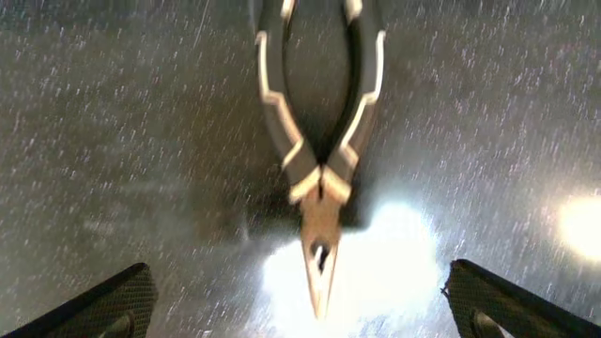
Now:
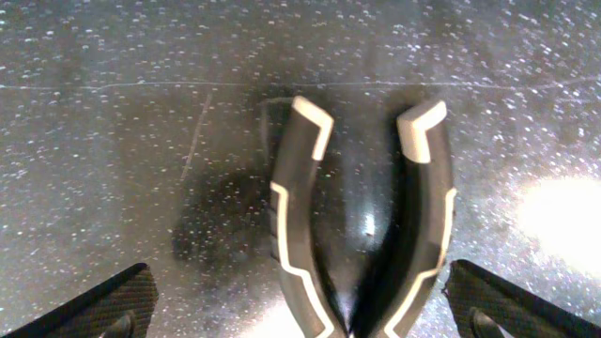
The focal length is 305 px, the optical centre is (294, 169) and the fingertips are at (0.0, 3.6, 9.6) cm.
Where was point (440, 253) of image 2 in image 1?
[377, 82]
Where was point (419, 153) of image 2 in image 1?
[355, 6]
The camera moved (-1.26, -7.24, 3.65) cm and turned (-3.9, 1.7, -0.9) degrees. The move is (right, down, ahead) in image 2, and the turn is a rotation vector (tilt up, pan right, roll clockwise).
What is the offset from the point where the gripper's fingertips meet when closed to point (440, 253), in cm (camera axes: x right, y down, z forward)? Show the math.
Same point in image 1: (377, 82)
Lens distortion: small
Corrected for the turn = (377, 82) rotated by (3.9, -1.7, 0.9) degrees = (371, 61)
Disparity in y = 61 - 253 = -192 px
Pixels from centre = 61 - 169 = -108 px
Depth = (focal length * move down - pixels from centre * move ahead) / disparity = (305 * (-7.24) - (-108) * 3.65) / (-192) = (-2208.2 - (-394.2)) / (-192) = -1814 / (-192) = 9.4 cm
Right of the camera = (x - centre x) * depth / focal length = (440 - 294) * 9.4 / 305 = 4.5 cm
Down from the camera = (y - centre y) * depth / focal length = (253 - 169) * 9.4 / 305 = 2.6 cm
From the fingertips = (right, down, depth) - fingertips = (4.5, 2.6, 9.4) - (0.0, 3.6, 9.6) = (4.5, -1.0, -0.2) cm
Would closing now pinch that exact spot? maybe
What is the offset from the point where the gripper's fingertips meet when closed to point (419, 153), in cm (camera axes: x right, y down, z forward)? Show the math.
Same point in image 1: (355, 6)
Lens distortion: small
Corrected for the turn = (355, 6) rotated by (3.9, -1.7, 0.9) degrees = (351, -20)
Disparity in y = -20 - 153 = -173 px
Pixels from centre = -20 - 169 = -189 px
Depth = (focal length * move down - pixels from centre * move ahead) / disparity = (305 * (-7.24) - (-189) * 3.65) / (-173) = (-2208.2 - (-689.85)) / (-173) = -1518.35 / (-173) = 8.8 cm
Right of the camera = (x - centre x) * depth / focal length = (419 - 294) * 8.8 / 305 = 3.6 cm
Down from the camera = (y - centre y) * depth / focal length = (153 - 169) * 8.8 / 305 = -0.5 cm
From the fingertips = (right, down, depth) - fingertips = (3.6, -0.5, 8.8) - (0.0, 3.6, 9.6) = (3.6, -4.1, -0.8) cm
Would closing now pinch that exact spot? no
